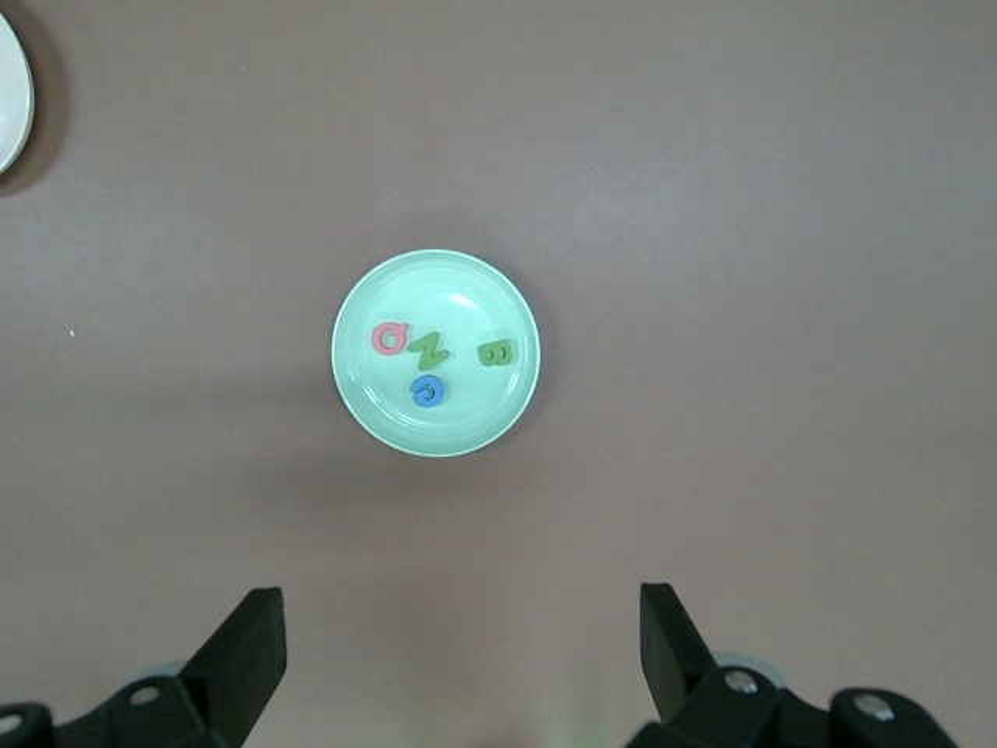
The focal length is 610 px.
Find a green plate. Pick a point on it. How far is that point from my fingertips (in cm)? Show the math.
Where the fingertips would meet: pixel (462, 596), depth ≈ 16.4 cm
Green plate: pixel (368, 390), depth ≈ 59.1 cm
Ahead = object depth - fingertip depth = 59.1 - 16.4 = 42.7 cm
Right of the fingertips ≈ -12.0 cm
Down from the fingertips ≈ -4.6 cm
Total distance = √(ahead² + right² + down²) = √(42.7² + (-12.0)² + (-4.6)²) = 44.6 cm
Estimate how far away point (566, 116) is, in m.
0.56
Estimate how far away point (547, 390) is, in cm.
60.0
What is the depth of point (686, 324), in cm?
58.7
